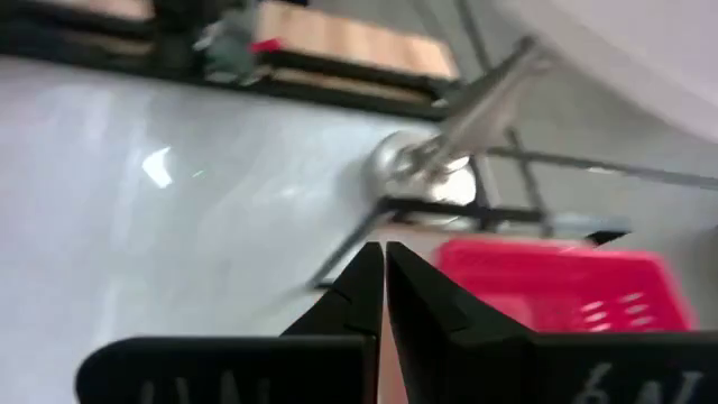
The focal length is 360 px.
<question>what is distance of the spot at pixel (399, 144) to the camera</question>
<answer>419 mm</answer>
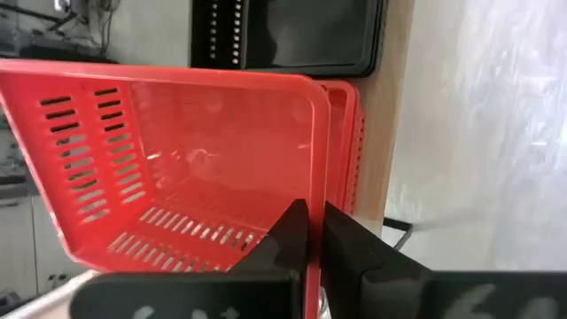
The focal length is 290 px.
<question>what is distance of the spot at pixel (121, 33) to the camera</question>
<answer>2321 mm</answer>
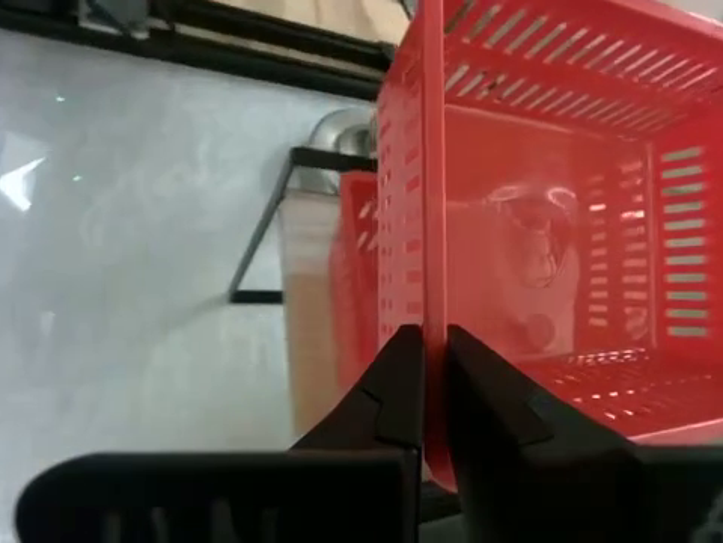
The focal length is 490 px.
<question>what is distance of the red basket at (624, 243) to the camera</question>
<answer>213 mm</answer>
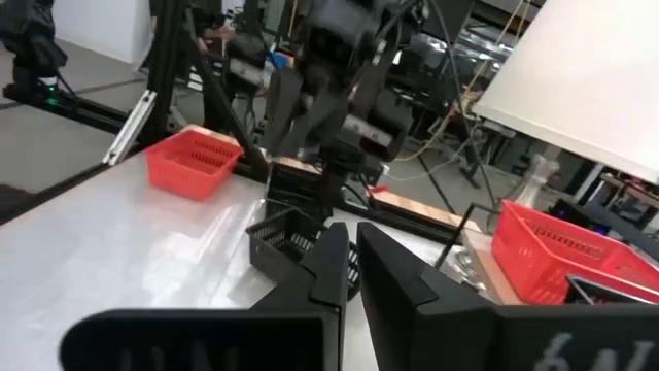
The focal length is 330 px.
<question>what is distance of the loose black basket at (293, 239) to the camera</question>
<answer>497 mm</answer>
